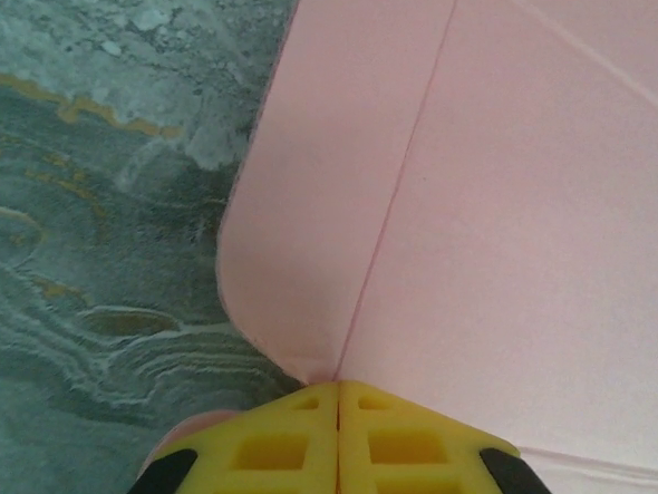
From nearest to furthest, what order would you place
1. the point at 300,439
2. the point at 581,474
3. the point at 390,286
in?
1. the point at 300,439
2. the point at 390,286
3. the point at 581,474

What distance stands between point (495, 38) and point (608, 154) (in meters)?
0.049

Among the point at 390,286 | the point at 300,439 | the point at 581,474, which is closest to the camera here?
the point at 300,439

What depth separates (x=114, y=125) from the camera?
0.255 ft

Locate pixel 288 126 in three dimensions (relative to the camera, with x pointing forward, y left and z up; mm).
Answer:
(89, 8, 25)

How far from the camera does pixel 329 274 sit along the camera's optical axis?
95 mm

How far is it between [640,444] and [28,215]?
0.180 meters

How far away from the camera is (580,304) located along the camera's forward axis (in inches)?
4.94

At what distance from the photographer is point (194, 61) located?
0.082m

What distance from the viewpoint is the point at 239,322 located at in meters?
0.088

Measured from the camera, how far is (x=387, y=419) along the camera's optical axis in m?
0.072

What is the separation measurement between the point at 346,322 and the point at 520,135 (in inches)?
2.60

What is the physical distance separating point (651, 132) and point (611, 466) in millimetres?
104

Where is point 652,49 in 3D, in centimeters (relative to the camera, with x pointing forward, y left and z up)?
(12.7, -9.6, 5.8)

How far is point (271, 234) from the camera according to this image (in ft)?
0.293

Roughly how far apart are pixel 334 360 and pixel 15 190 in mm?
68

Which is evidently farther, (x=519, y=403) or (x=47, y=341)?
(x=519, y=403)

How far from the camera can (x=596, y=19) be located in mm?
118

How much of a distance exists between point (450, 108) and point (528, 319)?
6.0 centimetres

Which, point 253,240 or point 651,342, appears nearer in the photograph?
point 253,240

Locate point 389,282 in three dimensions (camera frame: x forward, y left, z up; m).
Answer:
(0.101, -0.014, -0.008)

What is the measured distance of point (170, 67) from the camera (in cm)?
8.0
